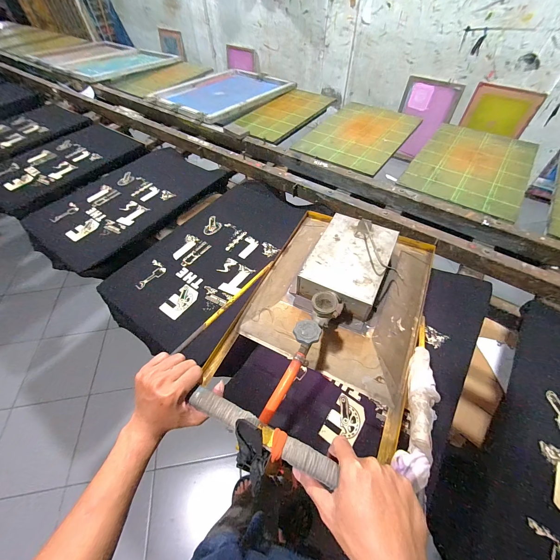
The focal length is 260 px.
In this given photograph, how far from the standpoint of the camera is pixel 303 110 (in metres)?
1.43

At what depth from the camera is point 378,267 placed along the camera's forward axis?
503mm

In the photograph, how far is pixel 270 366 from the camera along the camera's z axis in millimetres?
590

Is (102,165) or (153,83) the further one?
(153,83)

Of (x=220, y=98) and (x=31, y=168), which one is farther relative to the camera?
(x=220, y=98)

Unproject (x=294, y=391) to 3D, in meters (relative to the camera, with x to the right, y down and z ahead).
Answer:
(0.031, 0.235, 0.549)

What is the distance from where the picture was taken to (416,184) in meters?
0.97

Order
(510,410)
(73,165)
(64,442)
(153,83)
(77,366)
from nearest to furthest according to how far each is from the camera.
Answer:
(510,410)
(73,165)
(64,442)
(77,366)
(153,83)

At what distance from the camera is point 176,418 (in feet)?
1.16

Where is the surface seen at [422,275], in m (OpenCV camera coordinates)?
(0.353, -0.012, 0.646)

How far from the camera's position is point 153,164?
3.866 feet

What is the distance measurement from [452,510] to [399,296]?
1.475ft

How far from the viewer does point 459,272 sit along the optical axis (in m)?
0.76

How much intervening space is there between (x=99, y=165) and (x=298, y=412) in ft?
4.12

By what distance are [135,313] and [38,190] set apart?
0.80 m

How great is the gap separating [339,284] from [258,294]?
21.7 cm

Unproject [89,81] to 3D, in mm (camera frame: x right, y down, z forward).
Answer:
(-1167, -1216, 1602)

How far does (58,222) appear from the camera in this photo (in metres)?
0.87

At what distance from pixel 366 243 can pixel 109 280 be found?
69.5 cm

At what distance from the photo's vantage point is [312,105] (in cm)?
145.4

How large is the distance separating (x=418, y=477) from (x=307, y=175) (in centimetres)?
99.9

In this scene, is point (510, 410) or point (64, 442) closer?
point (510, 410)

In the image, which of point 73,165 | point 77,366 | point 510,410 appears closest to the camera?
point 510,410
